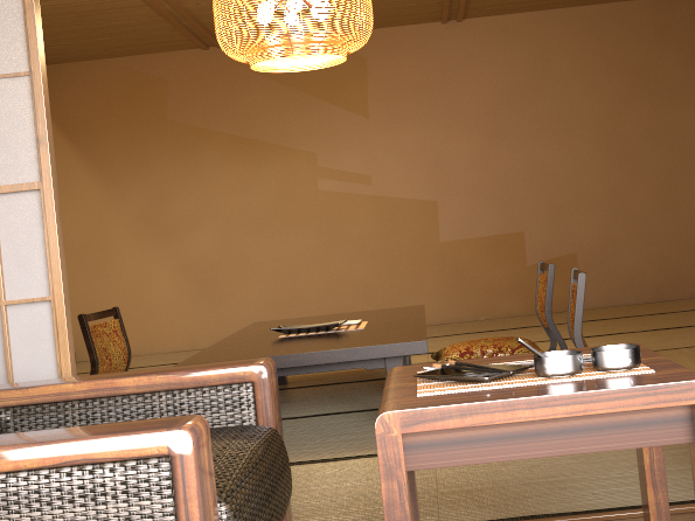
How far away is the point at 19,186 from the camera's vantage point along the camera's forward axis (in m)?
2.72

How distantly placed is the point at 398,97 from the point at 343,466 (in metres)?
5.39

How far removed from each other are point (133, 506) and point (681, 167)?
7607 mm

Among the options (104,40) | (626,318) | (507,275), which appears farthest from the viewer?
(507,275)

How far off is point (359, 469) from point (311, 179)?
5287 mm

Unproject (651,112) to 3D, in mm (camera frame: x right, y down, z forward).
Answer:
(2507, -1219, 8409)

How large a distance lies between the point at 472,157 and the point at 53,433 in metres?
7.17

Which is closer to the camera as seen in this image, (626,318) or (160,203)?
(626,318)

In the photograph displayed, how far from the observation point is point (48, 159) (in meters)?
2.71

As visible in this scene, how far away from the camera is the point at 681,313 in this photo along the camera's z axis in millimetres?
7334

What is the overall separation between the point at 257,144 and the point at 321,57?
3203mm

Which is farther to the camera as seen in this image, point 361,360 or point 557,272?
point 557,272

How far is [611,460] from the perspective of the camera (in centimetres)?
323

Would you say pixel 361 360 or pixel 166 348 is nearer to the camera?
pixel 361 360

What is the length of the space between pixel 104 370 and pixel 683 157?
17.0ft

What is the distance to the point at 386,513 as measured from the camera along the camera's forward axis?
5.36 feet

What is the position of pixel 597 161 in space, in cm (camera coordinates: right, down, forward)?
(207, -82, 845)

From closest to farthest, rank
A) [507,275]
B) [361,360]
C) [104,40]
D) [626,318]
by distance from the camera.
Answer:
[361,360] < [626,318] < [104,40] < [507,275]

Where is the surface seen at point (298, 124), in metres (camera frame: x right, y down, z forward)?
(-0.41, -1.14, 8.62)

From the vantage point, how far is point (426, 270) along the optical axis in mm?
8576

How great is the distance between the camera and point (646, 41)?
8.40 m

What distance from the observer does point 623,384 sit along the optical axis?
1.62m

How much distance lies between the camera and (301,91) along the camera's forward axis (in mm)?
8611
